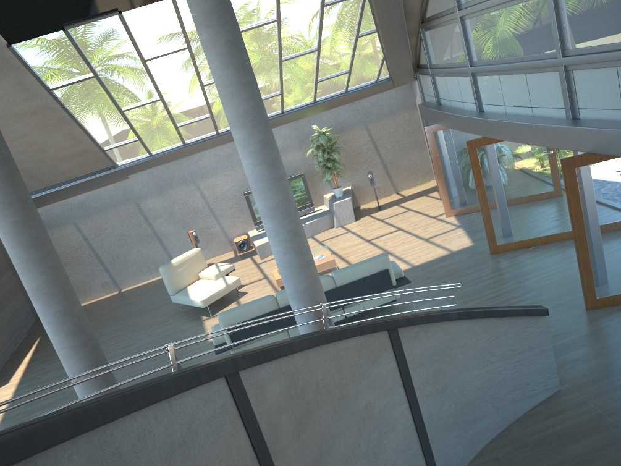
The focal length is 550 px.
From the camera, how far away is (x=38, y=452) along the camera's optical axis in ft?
4.53

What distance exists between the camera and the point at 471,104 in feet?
31.0

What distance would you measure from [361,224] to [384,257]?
4996 millimetres

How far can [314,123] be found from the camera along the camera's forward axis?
540 inches

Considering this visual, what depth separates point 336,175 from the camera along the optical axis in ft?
46.4

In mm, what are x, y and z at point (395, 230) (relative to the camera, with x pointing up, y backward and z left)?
(47, -11805, -1823)

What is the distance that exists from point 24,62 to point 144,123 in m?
3.00

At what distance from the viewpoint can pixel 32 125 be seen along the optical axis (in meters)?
9.42

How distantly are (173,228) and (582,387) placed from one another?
1032 cm

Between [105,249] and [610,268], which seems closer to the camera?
[610,268]

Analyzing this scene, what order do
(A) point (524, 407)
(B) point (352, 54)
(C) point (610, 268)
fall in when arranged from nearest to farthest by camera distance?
(A) point (524, 407) → (C) point (610, 268) → (B) point (352, 54)

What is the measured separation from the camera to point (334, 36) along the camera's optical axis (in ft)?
33.1

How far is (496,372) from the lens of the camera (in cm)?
520

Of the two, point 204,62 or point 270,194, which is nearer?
point 270,194

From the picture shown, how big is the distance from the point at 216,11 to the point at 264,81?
602 centimetres

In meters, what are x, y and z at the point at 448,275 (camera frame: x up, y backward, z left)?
(-0.69, -8.95, -2.26)

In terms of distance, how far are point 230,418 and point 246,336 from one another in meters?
5.27

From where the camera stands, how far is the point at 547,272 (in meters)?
8.06

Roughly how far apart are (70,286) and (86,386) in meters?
1.00

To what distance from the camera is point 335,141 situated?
43.5 feet

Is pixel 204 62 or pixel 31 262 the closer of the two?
pixel 31 262

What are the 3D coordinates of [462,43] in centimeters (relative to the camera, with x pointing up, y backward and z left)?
(305, -883, -245)

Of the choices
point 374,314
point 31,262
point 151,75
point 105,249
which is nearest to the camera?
point 31,262
